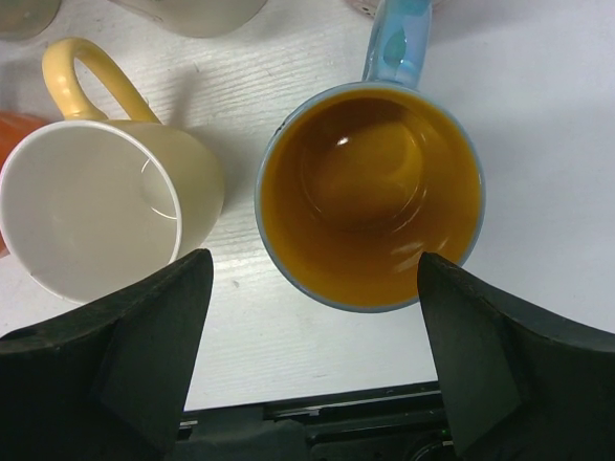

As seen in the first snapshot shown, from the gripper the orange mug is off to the left.
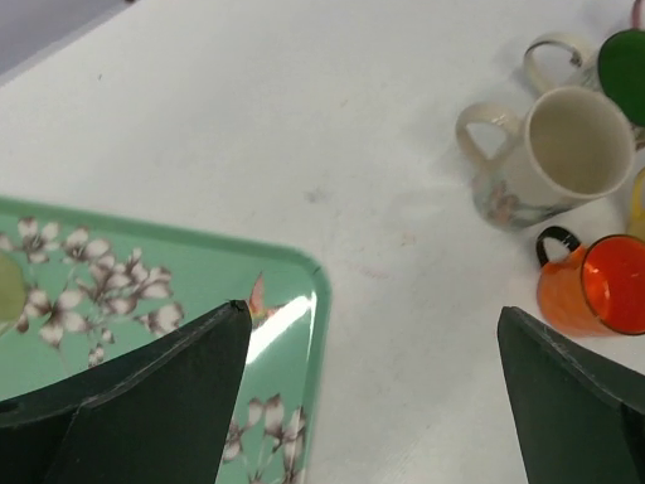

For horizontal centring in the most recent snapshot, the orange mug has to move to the left.
